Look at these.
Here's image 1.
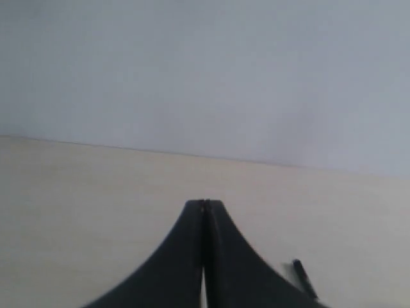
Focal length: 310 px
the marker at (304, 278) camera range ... 56.3 cm
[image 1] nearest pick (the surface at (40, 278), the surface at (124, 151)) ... the surface at (40, 278)
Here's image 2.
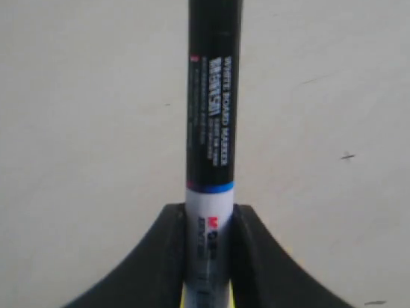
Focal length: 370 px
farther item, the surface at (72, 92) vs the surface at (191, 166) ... the surface at (72, 92)
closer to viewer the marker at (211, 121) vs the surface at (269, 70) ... the marker at (211, 121)
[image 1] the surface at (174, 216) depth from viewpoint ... 64.6 cm
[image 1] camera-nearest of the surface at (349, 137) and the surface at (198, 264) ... the surface at (198, 264)
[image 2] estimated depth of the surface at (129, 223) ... 32.3 cm
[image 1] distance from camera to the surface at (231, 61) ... 68.2 cm
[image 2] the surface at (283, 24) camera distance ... 28.6 cm
